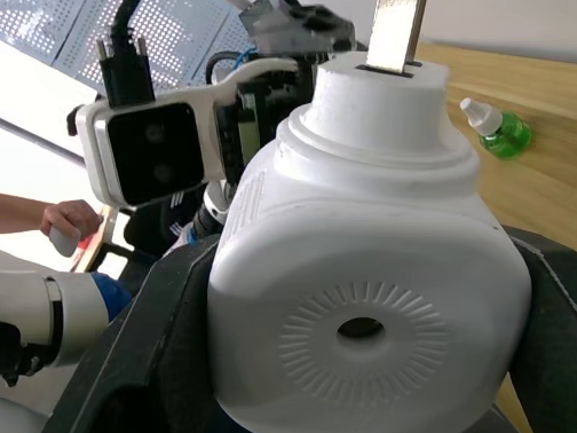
Looking at the bottle at <504, 132>, how wide is it? I need it in cm. Answer in JSON. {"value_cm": 3.8}
How much distance separates the camera from the white cap at <487, 118>? I need it in cm. Answer in JSON. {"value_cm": 42.9}
What's the as-the-crow-flies distance from the bottle at <504, 132> to the white cap at <487, 118>? I need it in cm. Answer in JSON. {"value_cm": 3.3}
